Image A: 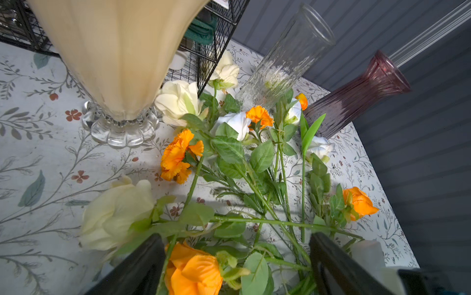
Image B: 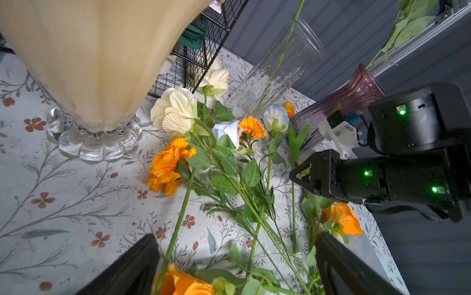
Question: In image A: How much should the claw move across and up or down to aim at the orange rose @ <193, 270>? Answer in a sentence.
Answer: You'd go 3.9 cm to the left and 7.8 cm down.

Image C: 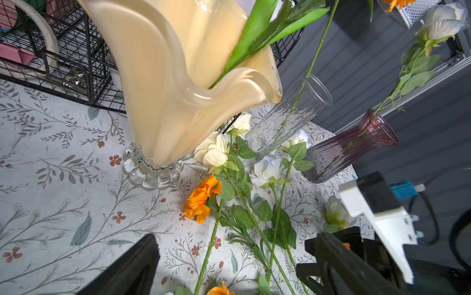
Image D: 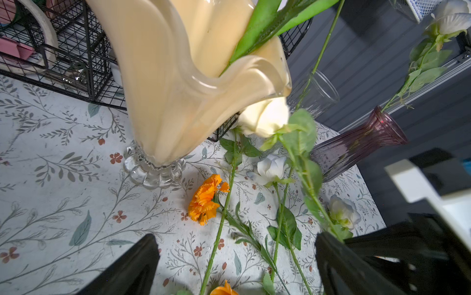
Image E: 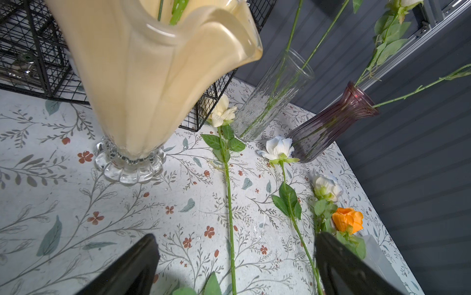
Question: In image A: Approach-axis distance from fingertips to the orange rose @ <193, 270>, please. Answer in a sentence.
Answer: That'd be 2.7 cm.

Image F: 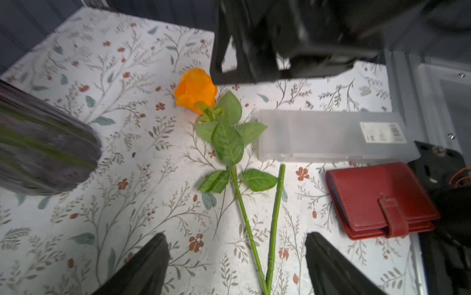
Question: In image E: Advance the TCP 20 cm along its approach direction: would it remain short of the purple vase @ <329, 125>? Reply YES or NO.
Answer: YES

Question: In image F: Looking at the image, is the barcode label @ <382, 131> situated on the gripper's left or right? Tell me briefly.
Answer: The barcode label @ <382, 131>? right.

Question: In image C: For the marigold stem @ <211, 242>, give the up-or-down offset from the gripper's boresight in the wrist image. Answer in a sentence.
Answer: Offset is 13.4 cm down.

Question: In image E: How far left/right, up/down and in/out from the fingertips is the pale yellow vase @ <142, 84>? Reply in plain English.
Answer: To get to the pale yellow vase @ <142, 84>: 6.3 cm to the left, 7.3 cm up and 5.6 cm forward.

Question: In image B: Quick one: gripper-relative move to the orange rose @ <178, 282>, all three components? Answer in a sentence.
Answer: 4.9 cm to the left, 7.3 cm down and 1.5 cm forward to get there.

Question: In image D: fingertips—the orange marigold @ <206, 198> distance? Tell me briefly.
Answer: 15.6 cm in a straight line.

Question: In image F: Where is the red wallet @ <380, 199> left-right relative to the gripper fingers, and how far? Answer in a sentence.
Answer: It comes to 16.9 cm to the right.

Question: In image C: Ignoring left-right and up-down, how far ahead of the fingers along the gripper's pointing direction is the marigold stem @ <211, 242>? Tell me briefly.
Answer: The marigold stem @ <211, 242>: 9.2 cm.

